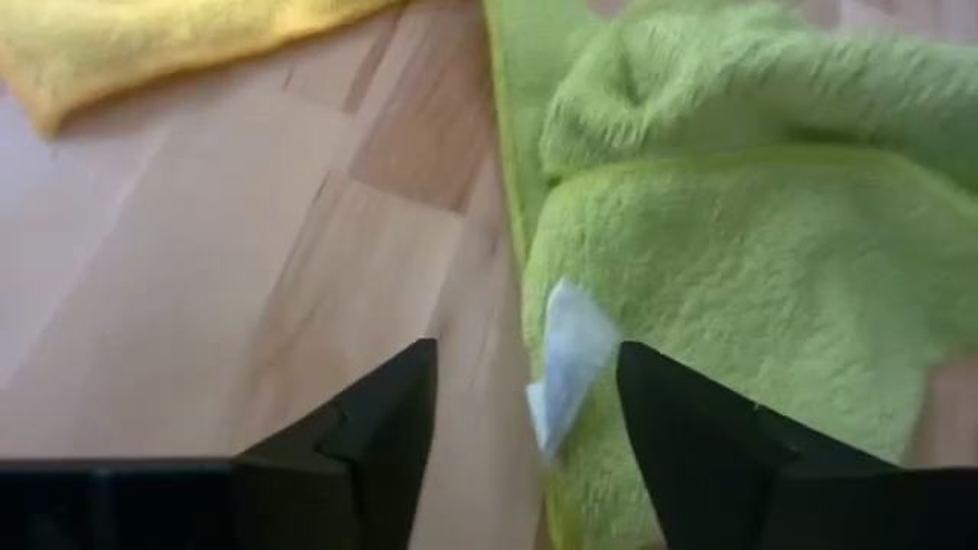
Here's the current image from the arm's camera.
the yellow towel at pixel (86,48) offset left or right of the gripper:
Left: 12.9 centimeters
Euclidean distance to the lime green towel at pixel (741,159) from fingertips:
8.2 centimeters
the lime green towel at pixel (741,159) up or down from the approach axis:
Up
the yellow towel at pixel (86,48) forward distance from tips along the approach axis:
6.0 centimeters
